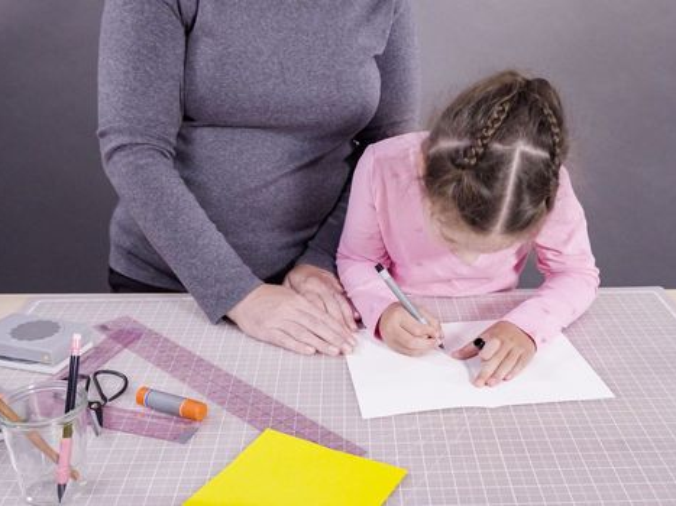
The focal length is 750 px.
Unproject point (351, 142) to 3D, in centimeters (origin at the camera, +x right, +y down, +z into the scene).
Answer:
(2, -20, 137)

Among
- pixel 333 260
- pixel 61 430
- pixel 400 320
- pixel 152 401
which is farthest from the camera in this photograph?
pixel 333 260

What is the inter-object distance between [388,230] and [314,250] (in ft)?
0.51

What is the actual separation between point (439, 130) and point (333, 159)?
31 cm

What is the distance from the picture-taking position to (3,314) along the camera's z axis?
115 centimetres

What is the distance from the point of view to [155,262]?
1.31 m

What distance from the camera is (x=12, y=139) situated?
1990mm

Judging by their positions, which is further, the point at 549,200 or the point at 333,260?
the point at 333,260

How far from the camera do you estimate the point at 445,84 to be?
205 centimetres

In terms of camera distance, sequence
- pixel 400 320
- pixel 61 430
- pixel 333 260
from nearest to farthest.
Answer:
1. pixel 61 430
2. pixel 400 320
3. pixel 333 260

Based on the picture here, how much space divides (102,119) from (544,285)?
0.72m

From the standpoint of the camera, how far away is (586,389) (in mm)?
914

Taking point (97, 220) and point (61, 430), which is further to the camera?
point (97, 220)

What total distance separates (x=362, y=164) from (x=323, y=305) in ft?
0.89

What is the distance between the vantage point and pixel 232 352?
1028 mm

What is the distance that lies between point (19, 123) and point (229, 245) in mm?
1082

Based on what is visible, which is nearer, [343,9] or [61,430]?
[61,430]

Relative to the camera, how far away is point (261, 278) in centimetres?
134

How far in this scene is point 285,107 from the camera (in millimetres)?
1178

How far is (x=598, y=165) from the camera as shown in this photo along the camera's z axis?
84.1 inches

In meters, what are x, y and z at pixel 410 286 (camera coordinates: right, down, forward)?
(0.12, 0.06, 1.28)

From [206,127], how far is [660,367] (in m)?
0.77

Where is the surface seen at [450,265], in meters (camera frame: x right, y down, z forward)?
(0.19, 0.02, 1.26)
